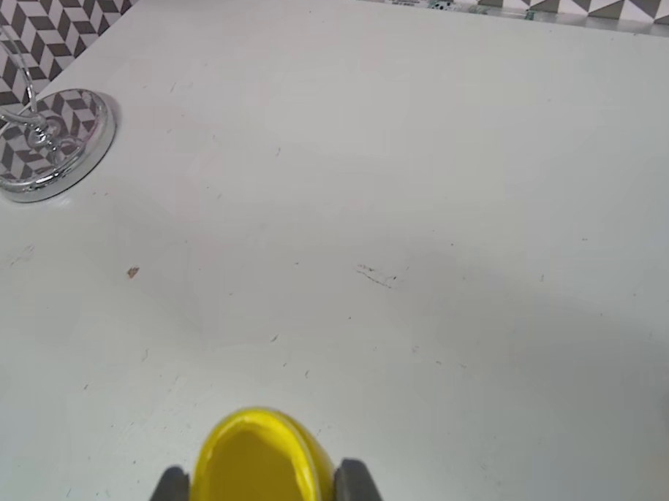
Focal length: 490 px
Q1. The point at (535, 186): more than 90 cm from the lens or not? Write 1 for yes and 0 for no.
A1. 0

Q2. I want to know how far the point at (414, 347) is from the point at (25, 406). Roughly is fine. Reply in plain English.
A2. The straight-line distance between the point at (414, 347) and the point at (25, 406) is 29 cm.

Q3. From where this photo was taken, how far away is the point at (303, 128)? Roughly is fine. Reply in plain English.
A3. The estimated depth of the point at (303, 128) from the camera is 46 cm.

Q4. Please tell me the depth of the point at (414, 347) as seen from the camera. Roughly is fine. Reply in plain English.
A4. Looking through the camera, the point at (414, 347) is about 34 cm away.

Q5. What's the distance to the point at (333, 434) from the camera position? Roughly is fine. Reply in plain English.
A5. The point at (333, 434) is at a depth of 31 cm.

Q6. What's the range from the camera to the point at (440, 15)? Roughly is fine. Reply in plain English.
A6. The estimated depth of the point at (440, 15) from the camera is 53 cm.

